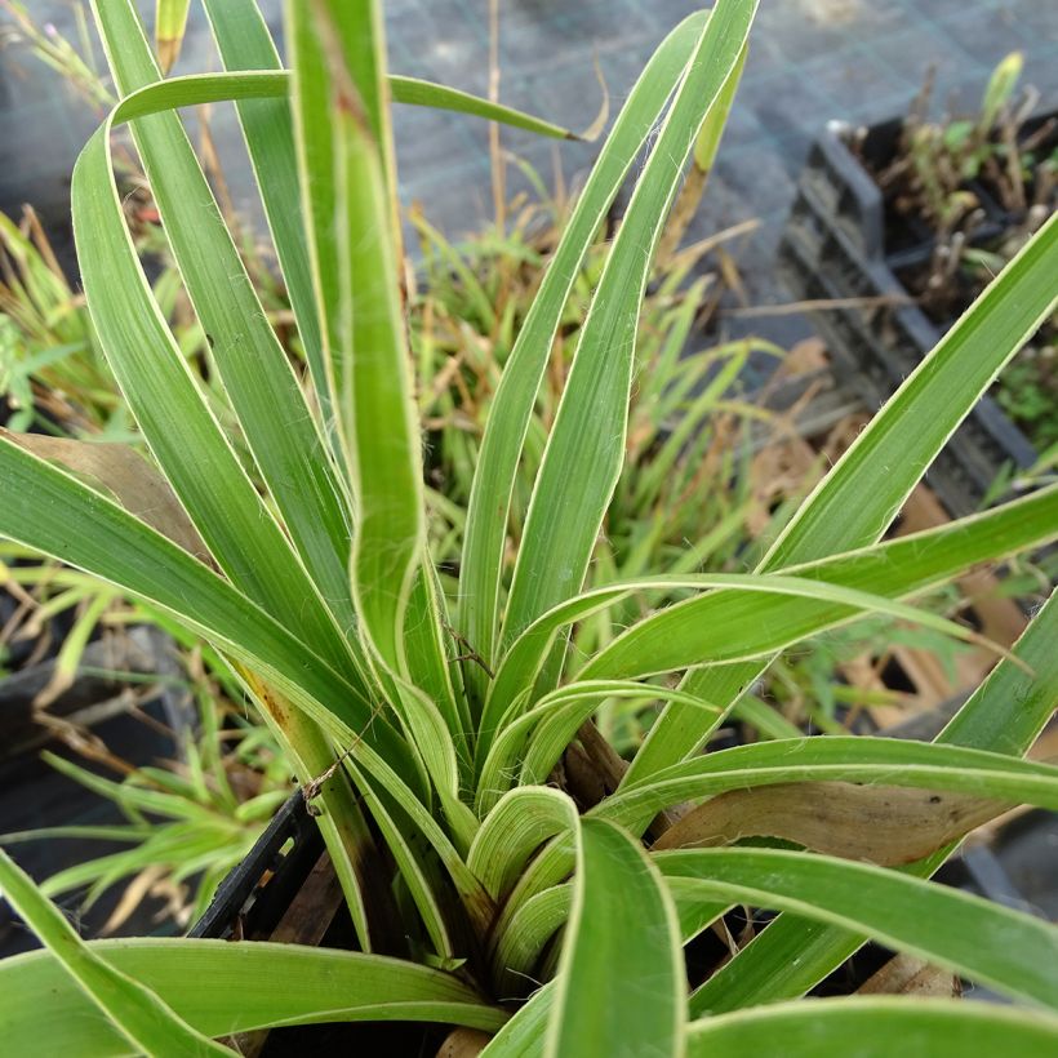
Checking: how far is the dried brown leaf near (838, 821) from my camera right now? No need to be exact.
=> 257 millimetres
